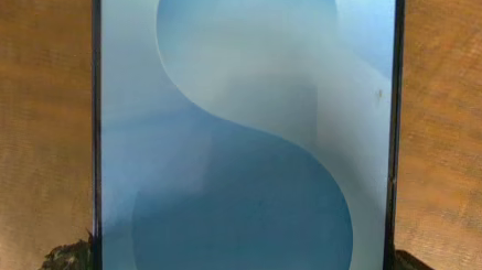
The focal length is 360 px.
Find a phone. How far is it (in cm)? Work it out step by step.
Position in the image: (248, 31)
Opposite edges: (95, 142), (397, 142)
Span in pixels = 397 − 95 = 302 px
Real span ≈ 7.1 cm
Depth = focal length × real span ÷ span in pixels = 360 × 7.1 ÷ 302 = 8.5 cm
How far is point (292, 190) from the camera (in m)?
0.08
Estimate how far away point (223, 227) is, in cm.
8.3
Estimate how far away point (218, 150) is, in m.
0.08
